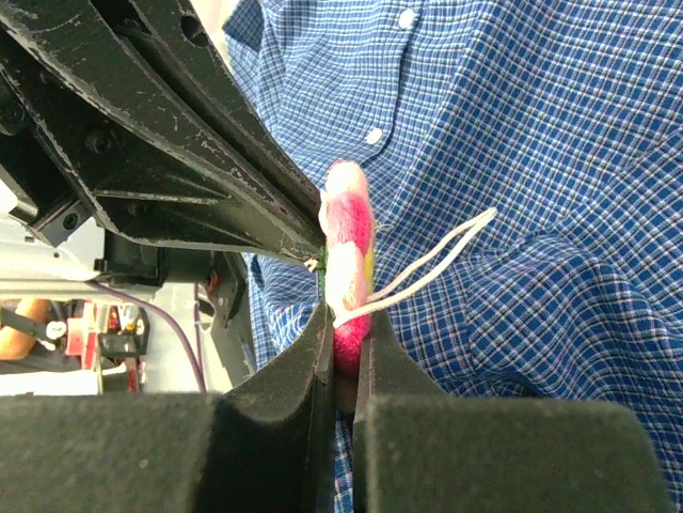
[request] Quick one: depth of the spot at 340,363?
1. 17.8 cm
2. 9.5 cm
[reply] 2.
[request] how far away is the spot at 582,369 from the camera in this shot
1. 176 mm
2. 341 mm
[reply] 1.
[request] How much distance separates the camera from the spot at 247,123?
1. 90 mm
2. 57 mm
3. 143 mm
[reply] 3.
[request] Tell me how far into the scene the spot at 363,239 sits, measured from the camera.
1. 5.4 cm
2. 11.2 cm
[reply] 2.
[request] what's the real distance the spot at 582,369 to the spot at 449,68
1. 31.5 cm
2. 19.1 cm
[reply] 2.
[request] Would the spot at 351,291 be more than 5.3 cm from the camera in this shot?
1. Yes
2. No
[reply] 1.
